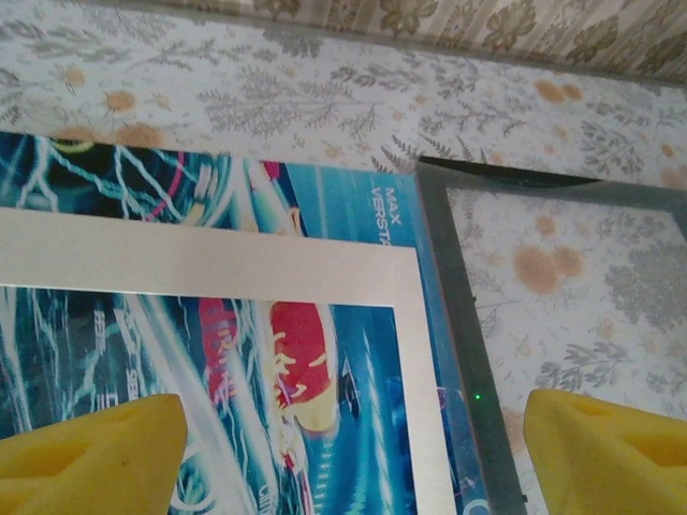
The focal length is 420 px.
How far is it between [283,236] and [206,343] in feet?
0.300

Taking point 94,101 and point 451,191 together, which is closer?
point 94,101

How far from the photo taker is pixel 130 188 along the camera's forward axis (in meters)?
0.280

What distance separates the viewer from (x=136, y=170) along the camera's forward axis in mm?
287

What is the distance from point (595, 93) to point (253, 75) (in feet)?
1.441

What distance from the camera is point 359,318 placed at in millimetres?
286

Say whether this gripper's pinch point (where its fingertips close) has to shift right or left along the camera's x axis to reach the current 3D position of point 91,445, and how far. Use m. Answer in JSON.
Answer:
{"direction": "left", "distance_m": 0.044}

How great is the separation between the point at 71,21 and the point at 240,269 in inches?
10.01

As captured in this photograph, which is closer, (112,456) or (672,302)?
(112,456)

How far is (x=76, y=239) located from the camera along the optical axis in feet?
0.834

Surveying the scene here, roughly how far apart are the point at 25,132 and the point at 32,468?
291mm

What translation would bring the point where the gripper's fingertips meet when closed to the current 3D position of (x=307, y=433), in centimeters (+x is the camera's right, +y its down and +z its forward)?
(-2.5, 6.8, 14.9)

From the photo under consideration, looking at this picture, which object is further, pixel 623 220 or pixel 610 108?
pixel 610 108

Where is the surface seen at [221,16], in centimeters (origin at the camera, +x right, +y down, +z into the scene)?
(-11.9, -23.0, 39.4)

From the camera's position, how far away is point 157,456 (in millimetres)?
82

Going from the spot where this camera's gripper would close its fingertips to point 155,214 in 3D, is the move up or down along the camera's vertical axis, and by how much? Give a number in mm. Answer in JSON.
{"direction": "up", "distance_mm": 64}

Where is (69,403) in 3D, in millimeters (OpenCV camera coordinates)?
(-144, 76, 215)

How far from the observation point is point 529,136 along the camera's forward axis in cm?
44.7

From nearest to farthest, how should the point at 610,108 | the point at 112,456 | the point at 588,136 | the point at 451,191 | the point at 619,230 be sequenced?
1. the point at 112,456
2. the point at 451,191
3. the point at 619,230
4. the point at 588,136
5. the point at 610,108

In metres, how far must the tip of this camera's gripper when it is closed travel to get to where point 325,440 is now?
0.167

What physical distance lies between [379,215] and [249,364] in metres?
0.153

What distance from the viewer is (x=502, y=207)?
0.383 meters

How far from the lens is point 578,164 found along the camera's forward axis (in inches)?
17.76

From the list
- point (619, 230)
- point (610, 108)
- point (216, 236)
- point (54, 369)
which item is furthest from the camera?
point (610, 108)

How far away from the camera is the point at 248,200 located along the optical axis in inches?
11.93

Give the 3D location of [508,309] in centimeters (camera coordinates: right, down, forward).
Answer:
(12.8, 4.1, 33.1)

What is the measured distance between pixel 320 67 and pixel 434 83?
12.5 cm
